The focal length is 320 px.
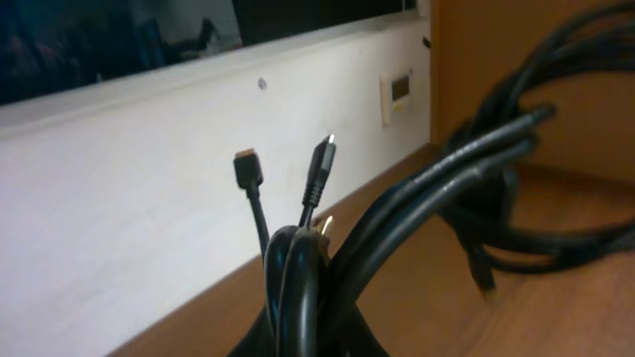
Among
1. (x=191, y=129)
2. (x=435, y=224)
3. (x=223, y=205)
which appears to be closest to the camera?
(x=191, y=129)

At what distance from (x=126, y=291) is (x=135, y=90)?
31.3 centimetres

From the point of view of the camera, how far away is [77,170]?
42.8cm

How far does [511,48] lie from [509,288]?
577 mm

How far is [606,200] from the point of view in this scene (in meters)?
0.666

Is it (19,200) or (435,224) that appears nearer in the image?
(19,200)

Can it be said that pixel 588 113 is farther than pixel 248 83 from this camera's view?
Yes

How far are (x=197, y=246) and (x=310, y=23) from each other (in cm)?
50.5

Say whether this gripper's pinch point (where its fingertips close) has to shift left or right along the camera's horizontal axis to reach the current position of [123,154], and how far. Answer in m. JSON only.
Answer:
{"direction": "left", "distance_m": 0.279}

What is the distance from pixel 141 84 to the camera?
470mm

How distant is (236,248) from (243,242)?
0.058 ft

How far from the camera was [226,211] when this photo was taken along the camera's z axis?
1.972ft

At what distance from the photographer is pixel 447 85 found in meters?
0.920

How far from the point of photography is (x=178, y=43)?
1.714 feet

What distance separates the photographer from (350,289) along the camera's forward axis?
73 mm

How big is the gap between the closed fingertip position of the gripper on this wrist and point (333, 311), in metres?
0.026

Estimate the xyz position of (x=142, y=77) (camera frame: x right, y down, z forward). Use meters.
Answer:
(-0.262, -0.151, 0.476)

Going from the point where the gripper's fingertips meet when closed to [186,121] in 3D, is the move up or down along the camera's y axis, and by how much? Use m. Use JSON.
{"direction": "up", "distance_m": 0.125}

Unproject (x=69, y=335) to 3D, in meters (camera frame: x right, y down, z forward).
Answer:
(-0.366, 0.231, 0.470)

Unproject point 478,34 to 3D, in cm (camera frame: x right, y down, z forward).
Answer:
(40.8, -36.9, 81.2)

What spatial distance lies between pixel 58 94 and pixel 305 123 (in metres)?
0.406

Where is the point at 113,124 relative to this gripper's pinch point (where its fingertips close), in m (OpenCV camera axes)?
(-0.283, -0.110, 0.349)

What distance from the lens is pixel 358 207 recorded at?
0.781m

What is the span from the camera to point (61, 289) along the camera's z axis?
0.447 m

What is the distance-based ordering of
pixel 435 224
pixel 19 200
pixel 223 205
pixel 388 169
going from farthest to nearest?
1. pixel 388 169
2. pixel 435 224
3. pixel 223 205
4. pixel 19 200

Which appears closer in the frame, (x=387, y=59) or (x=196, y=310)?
(x=196, y=310)

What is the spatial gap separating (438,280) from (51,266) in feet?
1.920
